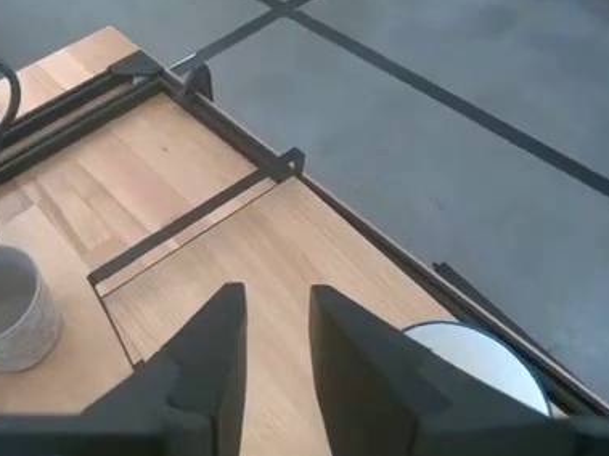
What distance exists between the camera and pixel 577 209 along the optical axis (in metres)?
1.756

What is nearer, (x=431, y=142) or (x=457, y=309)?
(x=457, y=309)

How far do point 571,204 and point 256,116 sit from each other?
3.560 ft

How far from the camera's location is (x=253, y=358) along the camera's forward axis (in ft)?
1.197

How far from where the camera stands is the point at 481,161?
1862 millimetres

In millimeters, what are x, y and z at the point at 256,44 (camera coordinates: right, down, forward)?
(-211, -784, 2227)

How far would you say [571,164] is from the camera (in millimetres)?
1871

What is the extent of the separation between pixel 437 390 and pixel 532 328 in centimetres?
155.6

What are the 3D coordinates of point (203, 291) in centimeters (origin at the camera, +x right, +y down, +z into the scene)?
(-7.8, 4.8, 39.3)

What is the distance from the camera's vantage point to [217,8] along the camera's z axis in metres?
2.382

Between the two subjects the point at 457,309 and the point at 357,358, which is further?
the point at 457,309

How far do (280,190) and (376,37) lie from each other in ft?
6.582

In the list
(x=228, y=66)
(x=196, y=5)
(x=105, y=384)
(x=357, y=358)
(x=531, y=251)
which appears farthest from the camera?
(x=196, y=5)

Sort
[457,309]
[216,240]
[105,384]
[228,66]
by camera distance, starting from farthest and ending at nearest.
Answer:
1. [228,66]
2. [457,309]
3. [105,384]
4. [216,240]

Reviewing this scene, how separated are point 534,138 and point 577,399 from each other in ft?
5.231

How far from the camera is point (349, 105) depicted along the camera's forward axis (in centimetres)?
200.9

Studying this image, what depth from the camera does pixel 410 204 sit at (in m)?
1.730

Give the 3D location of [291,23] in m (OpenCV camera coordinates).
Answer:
(-0.064, -0.903, 2.323)

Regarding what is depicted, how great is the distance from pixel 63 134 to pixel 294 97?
1.444 metres

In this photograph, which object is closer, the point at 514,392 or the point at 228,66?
the point at 514,392

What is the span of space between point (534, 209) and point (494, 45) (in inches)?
34.04

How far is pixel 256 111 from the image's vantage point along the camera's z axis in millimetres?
1972

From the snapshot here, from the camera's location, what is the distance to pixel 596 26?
2.354 meters
